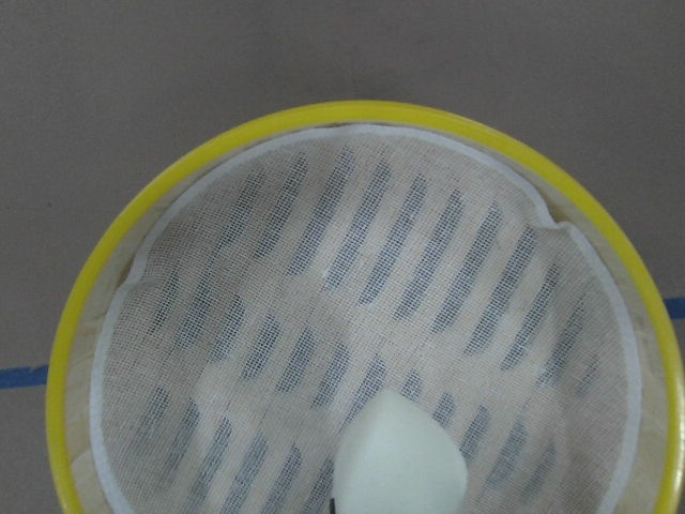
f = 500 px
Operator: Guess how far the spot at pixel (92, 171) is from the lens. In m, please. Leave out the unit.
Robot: 0.229
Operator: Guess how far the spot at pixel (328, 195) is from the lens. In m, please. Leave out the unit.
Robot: 0.199
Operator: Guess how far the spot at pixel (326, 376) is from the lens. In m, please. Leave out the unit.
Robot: 0.211
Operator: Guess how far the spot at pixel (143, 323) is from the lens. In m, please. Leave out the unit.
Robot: 0.202
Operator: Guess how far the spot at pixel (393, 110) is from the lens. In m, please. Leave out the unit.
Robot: 0.170
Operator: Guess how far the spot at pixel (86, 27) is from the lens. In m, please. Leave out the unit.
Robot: 0.222
